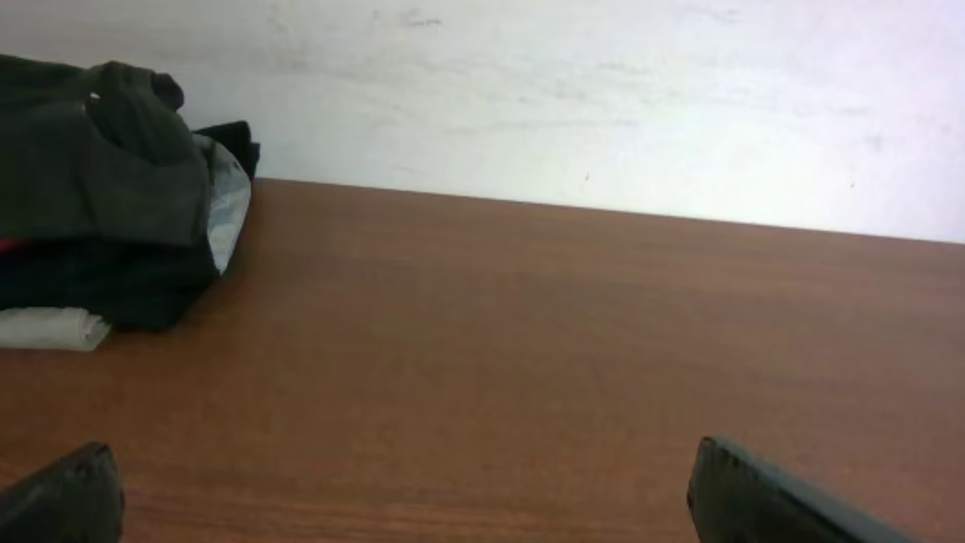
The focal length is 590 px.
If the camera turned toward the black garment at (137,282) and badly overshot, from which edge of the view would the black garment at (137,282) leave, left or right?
Right.
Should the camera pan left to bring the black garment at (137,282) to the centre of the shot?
Yes.
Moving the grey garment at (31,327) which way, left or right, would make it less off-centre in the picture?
Right.
